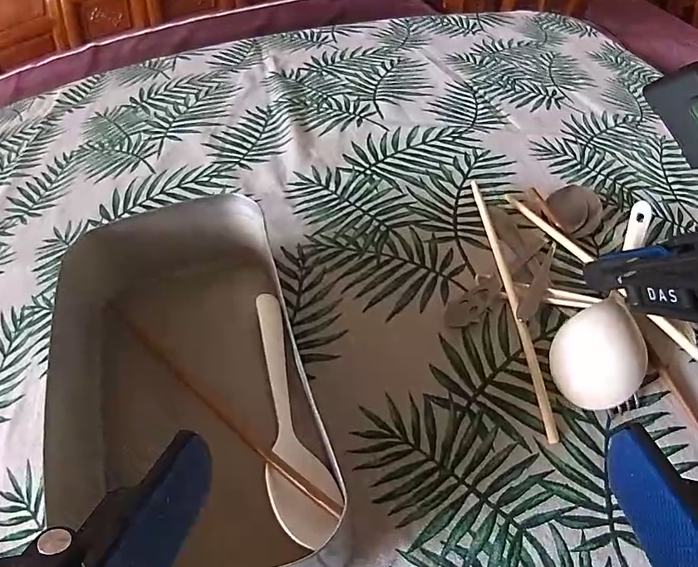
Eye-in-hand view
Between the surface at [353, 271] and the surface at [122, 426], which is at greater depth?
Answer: surface at [353, 271]
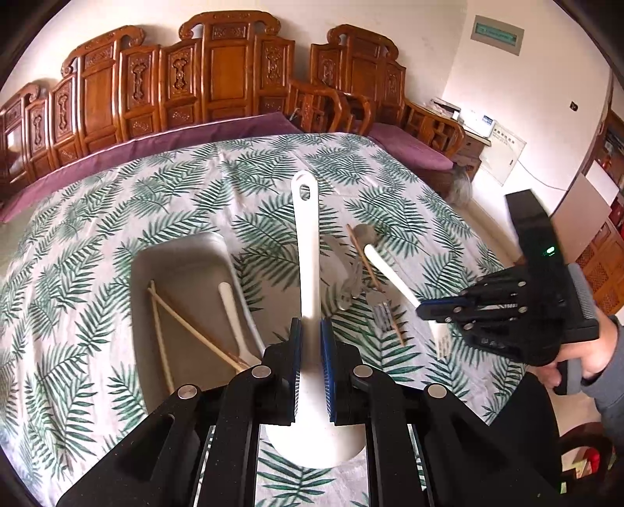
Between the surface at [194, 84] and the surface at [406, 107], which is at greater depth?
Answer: surface at [406, 107]
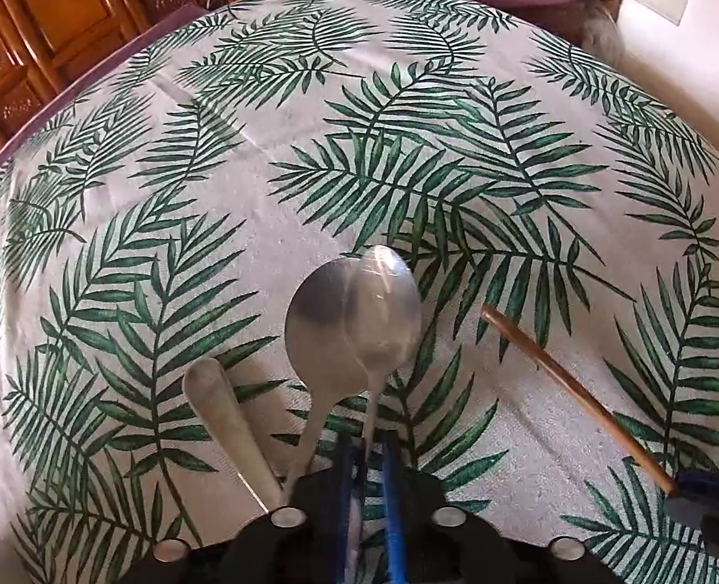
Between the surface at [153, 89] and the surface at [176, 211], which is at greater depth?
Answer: surface at [153, 89]
